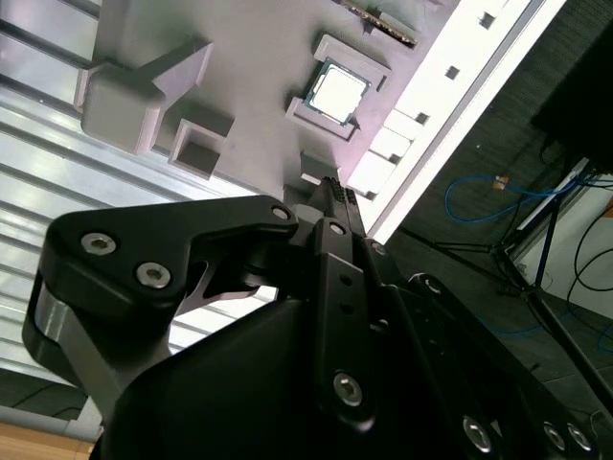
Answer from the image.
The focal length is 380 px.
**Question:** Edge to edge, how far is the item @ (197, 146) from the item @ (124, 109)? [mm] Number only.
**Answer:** 16

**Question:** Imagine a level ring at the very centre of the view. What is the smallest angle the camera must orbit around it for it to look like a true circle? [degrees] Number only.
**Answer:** 34

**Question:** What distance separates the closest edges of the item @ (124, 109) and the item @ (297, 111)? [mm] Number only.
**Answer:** 61

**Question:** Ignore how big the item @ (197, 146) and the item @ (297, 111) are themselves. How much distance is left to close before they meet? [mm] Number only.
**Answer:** 42

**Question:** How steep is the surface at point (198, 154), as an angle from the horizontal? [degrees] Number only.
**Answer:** 87

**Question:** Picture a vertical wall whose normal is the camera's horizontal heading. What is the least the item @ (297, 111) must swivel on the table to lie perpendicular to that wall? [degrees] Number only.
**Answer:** 65

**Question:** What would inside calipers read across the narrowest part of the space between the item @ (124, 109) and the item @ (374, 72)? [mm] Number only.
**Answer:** 68

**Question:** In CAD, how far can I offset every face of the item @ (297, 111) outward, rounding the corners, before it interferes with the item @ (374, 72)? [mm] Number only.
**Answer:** 29

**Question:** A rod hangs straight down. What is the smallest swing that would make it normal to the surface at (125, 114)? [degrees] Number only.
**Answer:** 1

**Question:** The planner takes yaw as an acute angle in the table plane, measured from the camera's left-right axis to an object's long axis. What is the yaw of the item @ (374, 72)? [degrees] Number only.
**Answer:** 28

